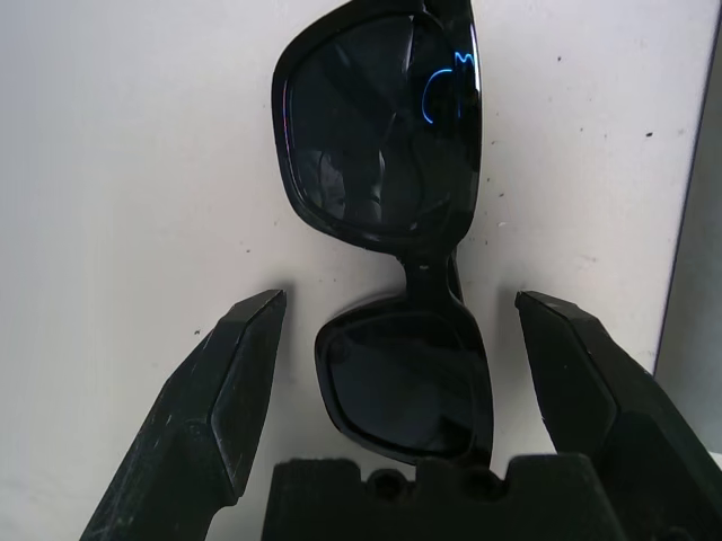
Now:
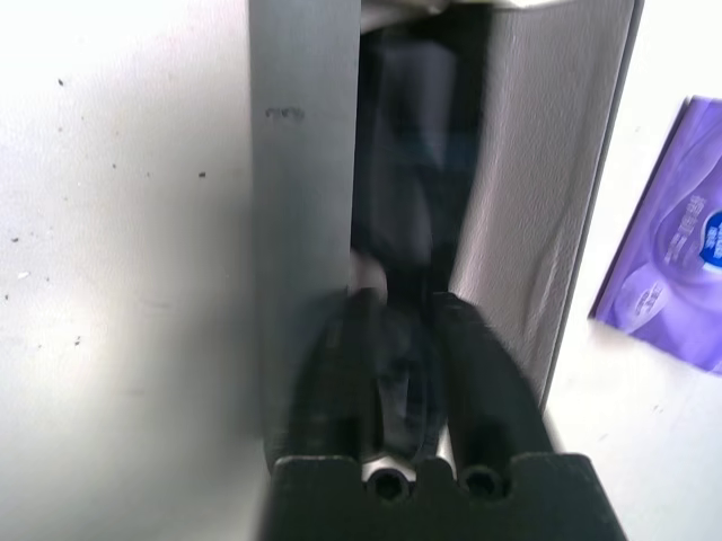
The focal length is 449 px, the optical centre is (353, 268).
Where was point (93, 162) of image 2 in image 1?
[577, 128]
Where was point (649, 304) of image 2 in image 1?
out of view
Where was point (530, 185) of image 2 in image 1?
out of view
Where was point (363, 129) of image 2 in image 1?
out of view
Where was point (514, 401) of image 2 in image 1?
on the gripper
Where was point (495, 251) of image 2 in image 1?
out of view
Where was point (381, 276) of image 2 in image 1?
out of view
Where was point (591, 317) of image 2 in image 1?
out of view
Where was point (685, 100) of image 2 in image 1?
out of view
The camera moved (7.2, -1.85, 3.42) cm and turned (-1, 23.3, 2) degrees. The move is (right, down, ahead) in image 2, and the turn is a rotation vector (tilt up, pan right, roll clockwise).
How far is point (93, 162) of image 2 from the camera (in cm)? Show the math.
Match in image 1: (577, 128)
Lens distortion: small
Without the rotation = (577, 128) rotated by (1, -23.3, -2) degrees = (374, 130)
Shift in x = 374 - 93 = 281 px
Pixels from centre = 374 - 353 = 21 px
Depth = (focal length * move right - pixels from centre * move ahead) / shift = (449 * 7.2 - 21 * 3.42) / 281 = (3232.8 - 71.82) / 281 = 3160.98 / 281 = 11.2 cm
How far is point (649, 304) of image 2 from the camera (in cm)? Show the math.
Match in image 1: out of view, so can't triangulate
Estimated depth: about 21.4 cm
